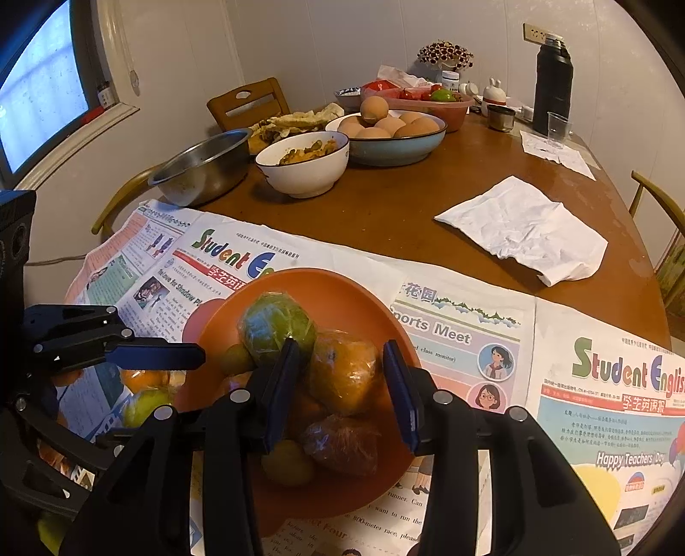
At what distance from the camera does the point at <264, 238> appear?
1. 24.9 cm
2. 42.2 cm
3. 14.7 cm
4. 71.6 cm
Answer:
1.
Now determine: the point at <201, 195> or the point at <298, 413>, which is farther from the camera?
1. the point at <201, 195>
2. the point at <298, 413>
Answer:
1.
Depth reading at the point at <231, 270>?
1. 23.1 cm
2. 41.4 cm
Answer:
1.
distance from the point at <264, 238> to the point at <458, 132>?
1. 44.0 cm
2. 207.3 cm
3. 95.5 cm
Answer:
1.
Relative to the camera, is the point at <427, 323> nearer than the point at <391, 113>?
1. Yes
2. No
Answer:
1.
